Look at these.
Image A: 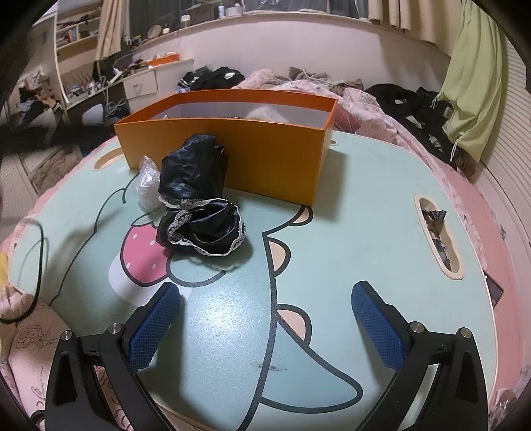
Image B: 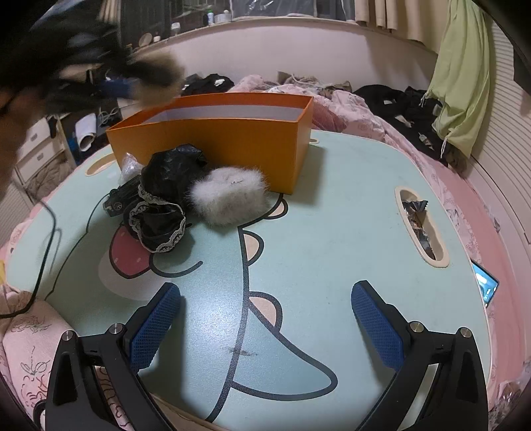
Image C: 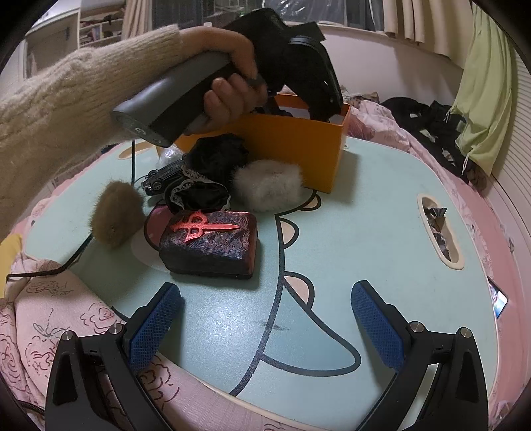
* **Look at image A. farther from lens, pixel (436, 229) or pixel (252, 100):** pixel (252, 100)
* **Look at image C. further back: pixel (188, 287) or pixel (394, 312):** pixel (188, 287)
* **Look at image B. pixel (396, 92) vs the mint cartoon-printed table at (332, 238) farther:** pixel (396, 92)
